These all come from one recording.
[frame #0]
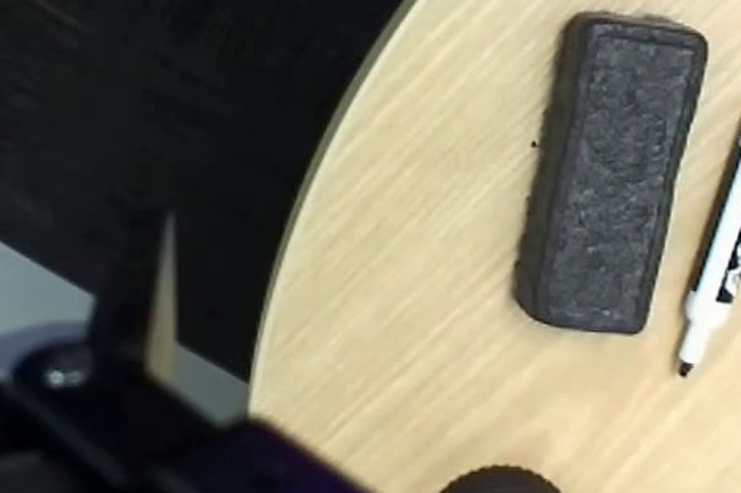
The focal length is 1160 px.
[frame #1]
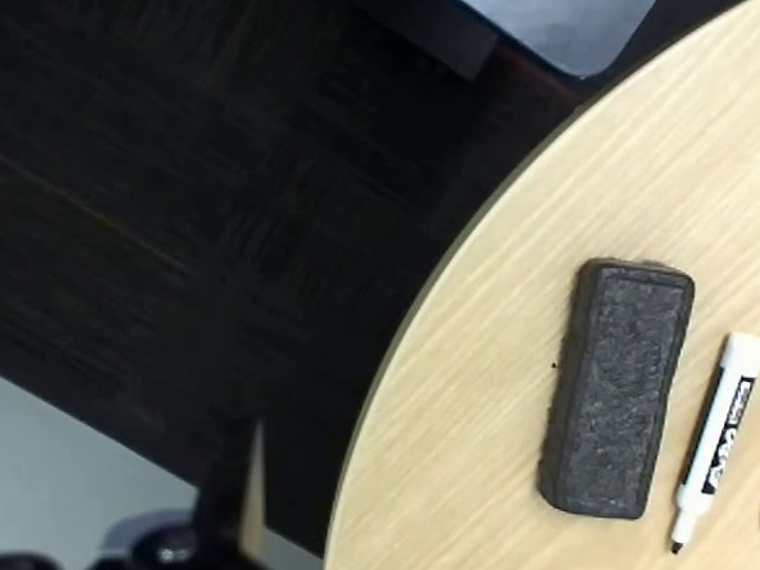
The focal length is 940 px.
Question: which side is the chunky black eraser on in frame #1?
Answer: Right.

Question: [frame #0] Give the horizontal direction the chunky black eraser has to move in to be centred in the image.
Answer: Left.

